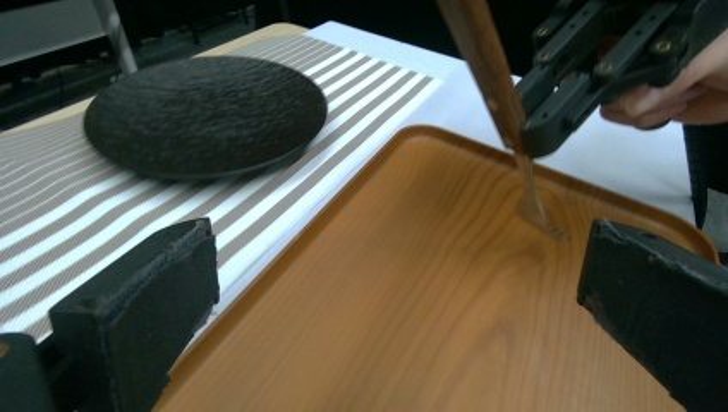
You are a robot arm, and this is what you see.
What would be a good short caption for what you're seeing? A utensil held over a wooden tray
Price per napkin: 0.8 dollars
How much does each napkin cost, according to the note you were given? Each napkin costs 0.8 dollars.
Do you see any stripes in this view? Yes
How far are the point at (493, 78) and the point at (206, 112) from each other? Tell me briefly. approx 295 millimeters
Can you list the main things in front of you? Plate, striped mat, tray, wooden-handled utensil, gripper, hand
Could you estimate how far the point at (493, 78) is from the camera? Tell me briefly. Depth: 157 millimeters.
